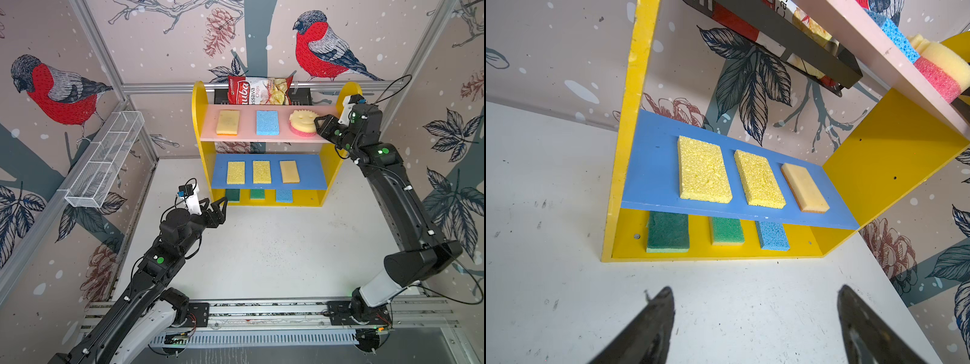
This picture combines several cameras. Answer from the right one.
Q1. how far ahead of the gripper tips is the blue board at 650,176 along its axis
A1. about 192mm

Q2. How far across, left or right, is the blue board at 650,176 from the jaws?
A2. left: 144mm

